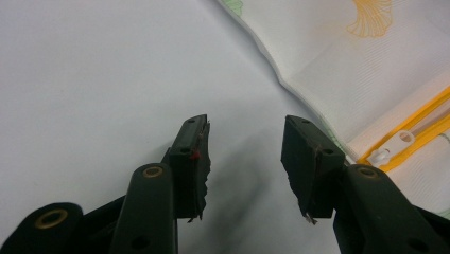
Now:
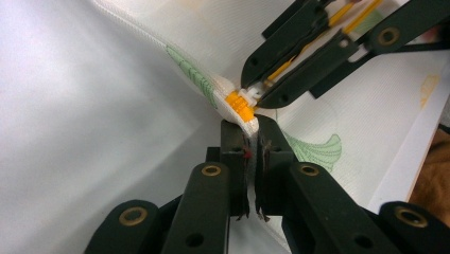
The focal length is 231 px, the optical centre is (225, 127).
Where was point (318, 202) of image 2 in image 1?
on the gripper
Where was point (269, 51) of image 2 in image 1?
moved
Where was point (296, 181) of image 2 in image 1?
on the gripper
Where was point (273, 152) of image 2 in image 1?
on the gripper
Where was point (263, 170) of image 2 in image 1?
on the gripper
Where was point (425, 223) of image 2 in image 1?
on the gripper
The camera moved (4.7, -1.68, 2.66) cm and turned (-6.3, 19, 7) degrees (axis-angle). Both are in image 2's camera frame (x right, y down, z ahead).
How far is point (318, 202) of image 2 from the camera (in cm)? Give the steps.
In image 1: it moves with the camera, so can't triangulate
Depth ≈ 5.6 cm
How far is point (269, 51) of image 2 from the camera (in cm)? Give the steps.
In image 1: it moved, so can't triangulate
Depth ≈ 11.0 cm
